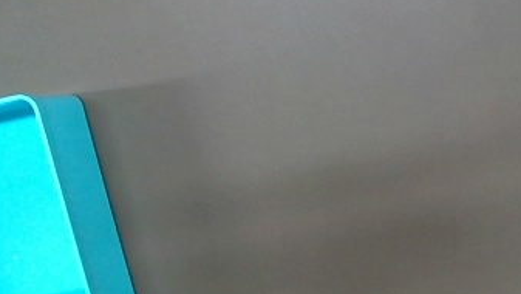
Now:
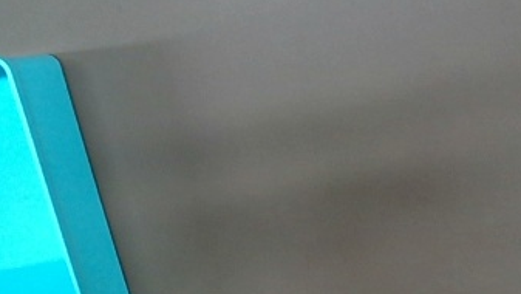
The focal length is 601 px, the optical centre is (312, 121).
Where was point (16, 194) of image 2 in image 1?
[38, 226]
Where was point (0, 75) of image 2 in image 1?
[28, 113]
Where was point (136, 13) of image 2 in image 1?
[153, 55]
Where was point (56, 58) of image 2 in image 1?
[79, 98]
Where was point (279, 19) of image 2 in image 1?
[284, 59]
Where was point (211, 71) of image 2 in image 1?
[221, 109]
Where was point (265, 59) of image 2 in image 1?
[271, 97]
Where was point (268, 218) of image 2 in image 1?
[275, 249]
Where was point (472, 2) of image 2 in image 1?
[464, 41]
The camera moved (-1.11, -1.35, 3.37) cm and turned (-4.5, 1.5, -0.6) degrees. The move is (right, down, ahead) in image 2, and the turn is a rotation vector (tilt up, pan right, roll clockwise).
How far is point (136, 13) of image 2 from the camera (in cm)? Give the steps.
Same point in image 1: (153, 55)
Lens distortion: small
With the camera's turn undone = (153, 55) rotated by (4.5, -1.5, 0.6) degrees = (135, 4)
Parallax in y = 4 - 13 = -9 px, too small to triangulate
Estimated depth ≈ 53.5 cm
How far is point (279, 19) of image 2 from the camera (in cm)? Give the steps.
Same point in image 1: (284, 59)
Lens distortion: small
With the camera's turn undone = (284, 59) rotated by (4.5, -1.5, 0.6) degrees = (269, 10)
Parallax in x = 269 - 279 = -10 px
Pixels from centre = 269 - 312 = -43 px
Depth = (focal length × move right - pixels from centre × move ahead) / parallax = (601 × (-1.11) - (-43) × 3.37) / (-10) = (-667.11 - (-144.91)) / (-10) = -522.2 / (-10) = 52.2 cm
